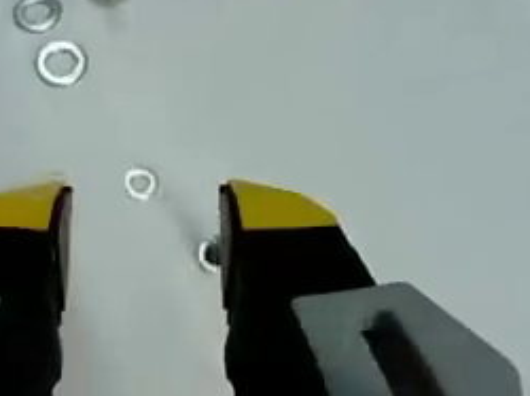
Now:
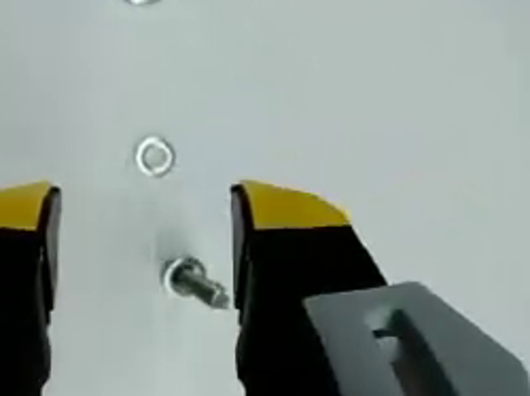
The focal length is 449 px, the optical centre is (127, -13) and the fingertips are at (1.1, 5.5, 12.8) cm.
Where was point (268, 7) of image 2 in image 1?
[167, 41]
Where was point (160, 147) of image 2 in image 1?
[143, 175]
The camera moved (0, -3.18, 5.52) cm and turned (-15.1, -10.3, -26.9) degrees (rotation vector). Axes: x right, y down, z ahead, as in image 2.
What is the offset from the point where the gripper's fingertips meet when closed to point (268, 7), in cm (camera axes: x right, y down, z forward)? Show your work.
Match in image 1: (167, 41)
Lens distortion: small
Corrected for the turn = (167, 41) rotated by (15.1, 10.3, 26.9) degrees = (246, -42)
Disparity in y = -42 - 7 = -49 px
Pixels from centre = -42 - (-13) = -29 px
Depth = (focal length * move down - pixels from centre * move ahead) / disparity = (449 * (-3.18) - (-29) * 5.52) / (-49) = (-1427.82 - (-160.08)) / (-49) = -1267.74 / (-49) = 25.9 cm
Right of the camera ~ 8.4 cm
Down from the camera ~ 1.2 cm
From the fingertips = (right, down, depth) - fingertips = (8.4, 1.2, 25.9) - (1.1, 5.5, 12.8) = (7.3, -4.3, 13.1) cm
Would closing now pinch that exact spot? no
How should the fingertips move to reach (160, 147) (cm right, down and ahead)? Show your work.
Match in image 1: (143, 175)
Lens distortion: large, but it mostly cancels out here
Corrected for the turn = (143, 175) rotated by (15.1, 10.3, 26.9) degrees = (163, 58)
Disparity in y = 58 - 147 = -89 px
Pixels from centre = 58 - (-13) = 71 px
Depth = (focal length * move down - pixels from centre * move ahead) / disparity = (449 * (-3.18) - 71 * 5.52) / (-89) = (-1427.82 - 391.92) / (-89) = -1819.74 / (-89) = 20.4 cm
Right of the camera ~ 1.6 cm
Down from the camera ~ 7.7 cm
From the fingertips = (right, down, depth) - fingertips = (1.6, 7.7, 20.4) - (1.1, 5.5, 12.8) = (0.5, 2.2, 7.6) cm
Would closing now pinch that exact spot? no
